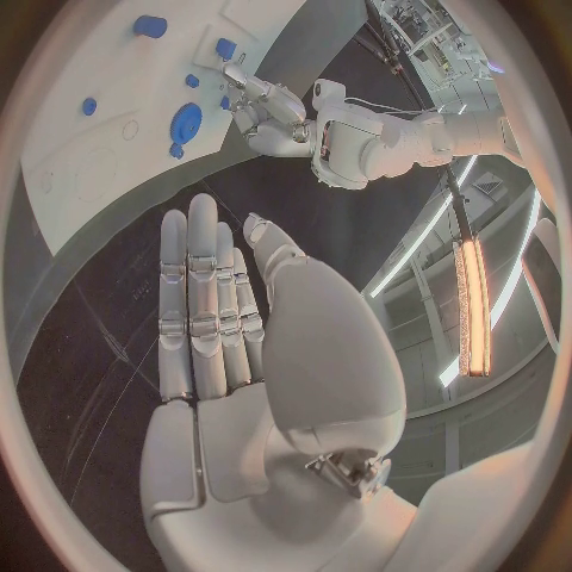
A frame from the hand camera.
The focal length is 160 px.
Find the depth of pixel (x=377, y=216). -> 39.4 in
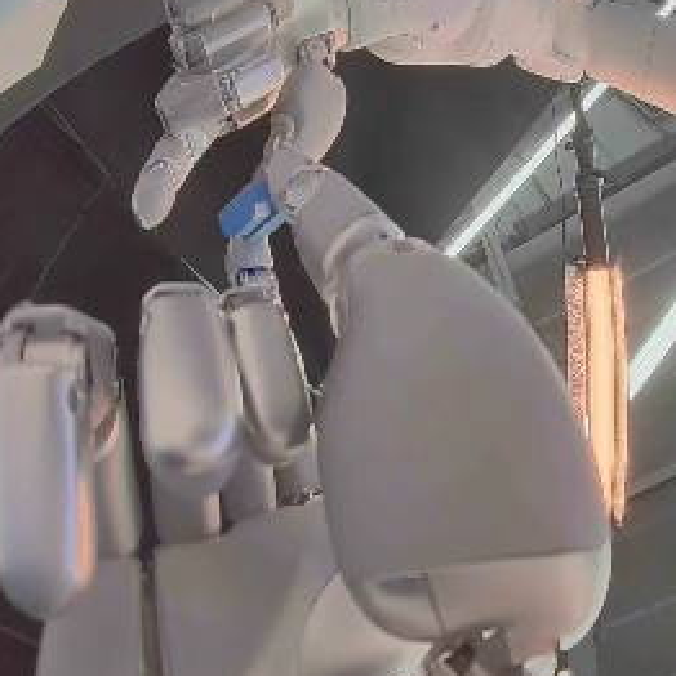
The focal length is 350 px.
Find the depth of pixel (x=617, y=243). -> 89.7 in
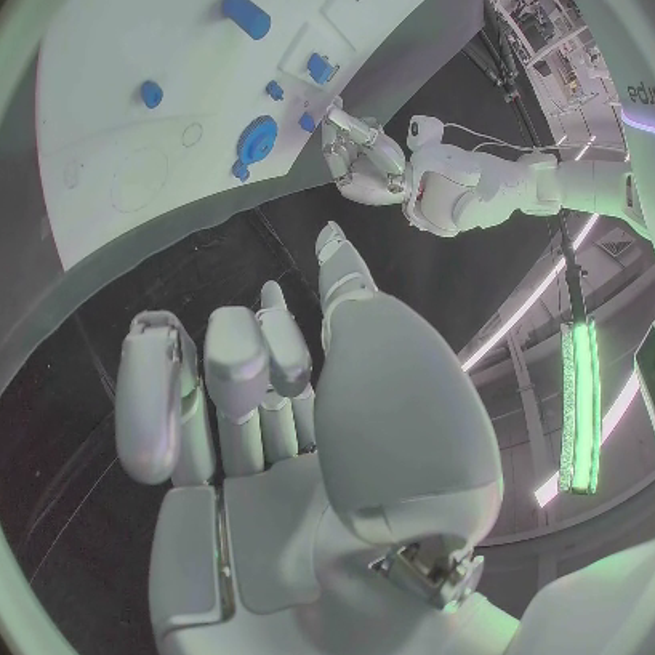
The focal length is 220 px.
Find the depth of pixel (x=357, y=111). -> 15.2 in
